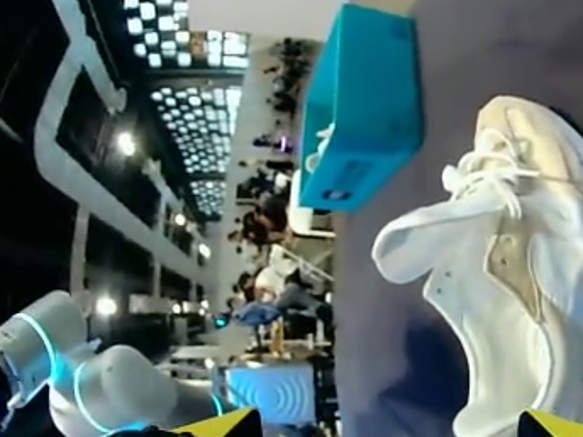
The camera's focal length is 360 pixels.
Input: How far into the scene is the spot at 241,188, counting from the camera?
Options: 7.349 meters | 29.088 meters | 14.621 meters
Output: 7.349 meters
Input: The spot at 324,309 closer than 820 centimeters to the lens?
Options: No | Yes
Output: Yes
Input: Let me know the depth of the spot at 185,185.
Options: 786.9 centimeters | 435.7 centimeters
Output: 786.9 centimeters
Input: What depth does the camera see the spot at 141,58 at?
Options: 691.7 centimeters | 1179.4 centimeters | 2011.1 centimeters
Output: 691.7 centimeters
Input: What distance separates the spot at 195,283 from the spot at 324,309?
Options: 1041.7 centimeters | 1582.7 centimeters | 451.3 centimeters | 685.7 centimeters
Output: 451.3 centimeters
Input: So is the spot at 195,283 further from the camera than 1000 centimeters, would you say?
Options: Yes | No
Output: No
